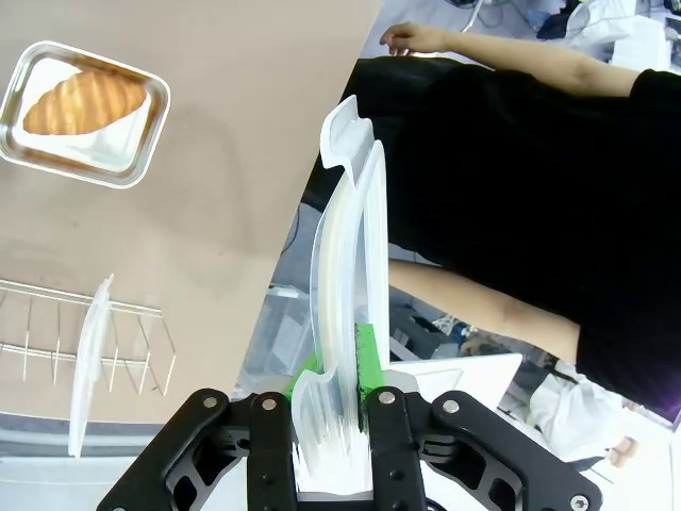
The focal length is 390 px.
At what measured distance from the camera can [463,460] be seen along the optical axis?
94 mm

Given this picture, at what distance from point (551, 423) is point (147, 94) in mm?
2851

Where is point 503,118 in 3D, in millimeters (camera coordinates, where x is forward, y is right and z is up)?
(462, 218, 195)

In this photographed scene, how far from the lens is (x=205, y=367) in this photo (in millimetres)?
576

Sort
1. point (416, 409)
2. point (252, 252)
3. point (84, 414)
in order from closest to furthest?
point (416, 409) → point (84, 414) → point (252, 252)

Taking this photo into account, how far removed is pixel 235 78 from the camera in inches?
17.51

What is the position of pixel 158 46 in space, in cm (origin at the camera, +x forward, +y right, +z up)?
(37.0, -21.5, 25.7)

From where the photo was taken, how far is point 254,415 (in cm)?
9.7

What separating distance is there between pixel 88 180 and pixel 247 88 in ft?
0.763

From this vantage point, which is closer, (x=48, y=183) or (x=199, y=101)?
(x=48, y=183)

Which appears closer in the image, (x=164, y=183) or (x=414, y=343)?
(x=164, y=183)

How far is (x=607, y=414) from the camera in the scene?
2034 mm

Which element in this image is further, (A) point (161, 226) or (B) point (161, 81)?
(A) point (161, 226)

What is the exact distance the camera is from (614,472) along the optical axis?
179.7 centimetres

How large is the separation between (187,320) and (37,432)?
144.9cm

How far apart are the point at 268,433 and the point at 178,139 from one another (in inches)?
17.08

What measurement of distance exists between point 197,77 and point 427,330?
1.888 metres

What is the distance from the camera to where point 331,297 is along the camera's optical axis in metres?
0.128

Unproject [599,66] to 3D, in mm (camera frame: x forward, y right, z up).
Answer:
(378, 339, 259)

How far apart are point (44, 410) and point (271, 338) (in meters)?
1.345

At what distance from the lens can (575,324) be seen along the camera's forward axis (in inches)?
16.68

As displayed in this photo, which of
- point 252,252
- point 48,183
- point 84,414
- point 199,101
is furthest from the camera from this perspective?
point 252,252

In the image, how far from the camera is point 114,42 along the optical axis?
33.6cm
